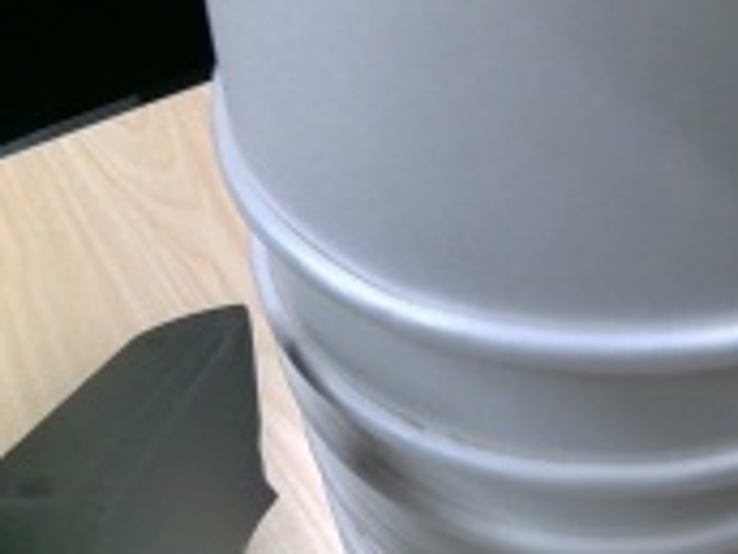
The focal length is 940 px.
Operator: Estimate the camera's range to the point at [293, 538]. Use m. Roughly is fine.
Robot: Roughly 0.37 metres from the viewpoint.
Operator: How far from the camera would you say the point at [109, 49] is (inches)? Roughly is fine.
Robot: Maybe 47 inches.
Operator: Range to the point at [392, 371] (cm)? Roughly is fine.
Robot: Somewhere near 7 centimetres.
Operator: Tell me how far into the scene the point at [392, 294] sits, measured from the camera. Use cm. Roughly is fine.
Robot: Somewhere near 7 centimetres.
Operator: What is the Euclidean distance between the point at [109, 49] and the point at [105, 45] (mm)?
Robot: I get 8 millimetres.
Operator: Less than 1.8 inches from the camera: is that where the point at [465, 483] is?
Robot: Nope
